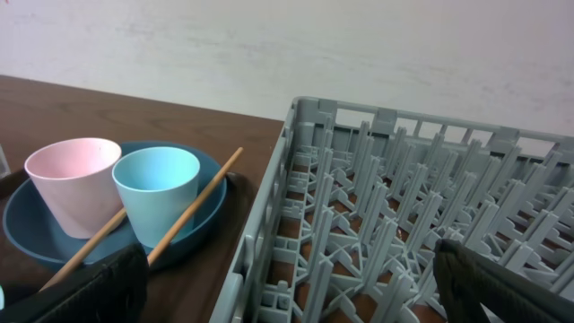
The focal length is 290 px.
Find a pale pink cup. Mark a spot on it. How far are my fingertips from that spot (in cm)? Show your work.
Where the fingertips would meet: pixel (283, 267), depth ~ 9.5 cm
Pale pink cup: pixel (68, 167), depth ~ 28.9 cm
Ahead = object depth - fingertip depth = 28.9 - 9.5 = 19.4 cm
Right of the fingertips ~ -21.6 cm
Down from the fingertips ~ -2.8 cm
Straight-line distance = sqrt(ahead**2 + right**2 + down**2) = sqrt(19.4**2 + (-21.6)**2 + (-2.8)**2) = 29.2 cm
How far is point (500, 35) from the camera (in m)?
0.472
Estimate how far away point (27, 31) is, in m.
0.618
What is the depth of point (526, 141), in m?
0.463
